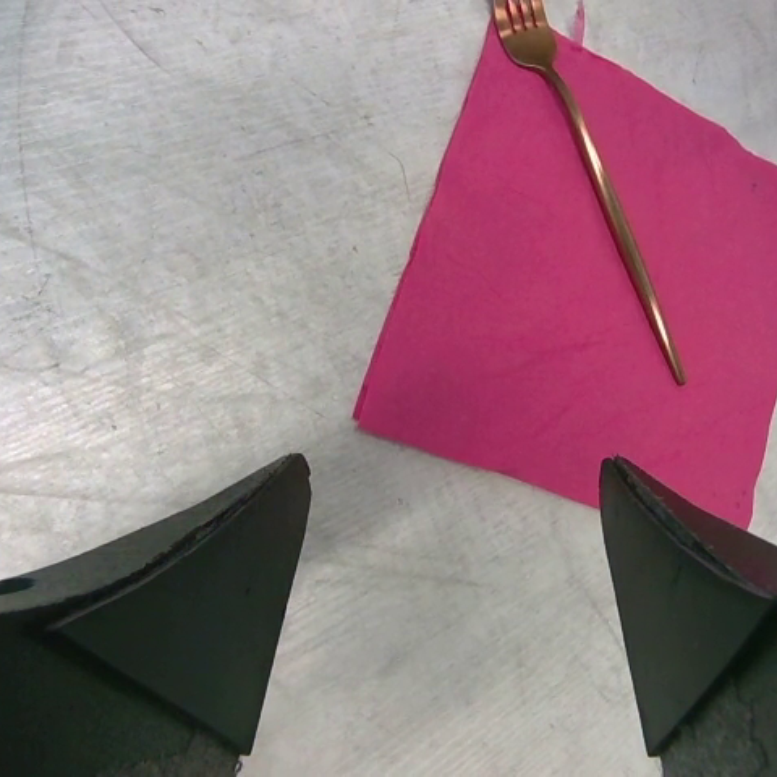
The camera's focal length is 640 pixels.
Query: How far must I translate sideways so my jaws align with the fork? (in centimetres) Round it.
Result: 2 cm to the right.
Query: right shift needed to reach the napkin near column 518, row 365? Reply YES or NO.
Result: YES.
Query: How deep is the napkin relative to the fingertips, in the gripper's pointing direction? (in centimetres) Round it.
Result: Approximately 10 cm.
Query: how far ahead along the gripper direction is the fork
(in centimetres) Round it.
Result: Approximately 22 cm.
